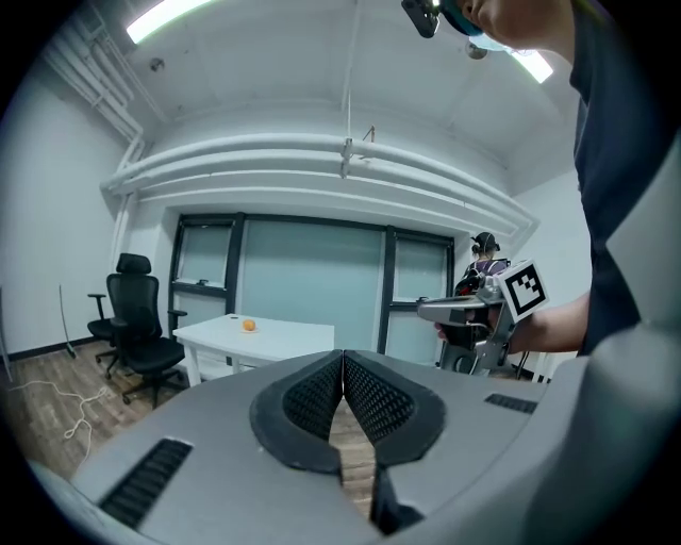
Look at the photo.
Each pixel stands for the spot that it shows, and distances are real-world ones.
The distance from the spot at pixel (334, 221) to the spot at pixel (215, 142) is 133.8 cm.
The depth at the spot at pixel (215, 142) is 81.2 cm.
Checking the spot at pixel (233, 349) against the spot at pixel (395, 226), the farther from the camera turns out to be the spot at pixel (395, 226).
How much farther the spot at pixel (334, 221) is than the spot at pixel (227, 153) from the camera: 73.7 cm.
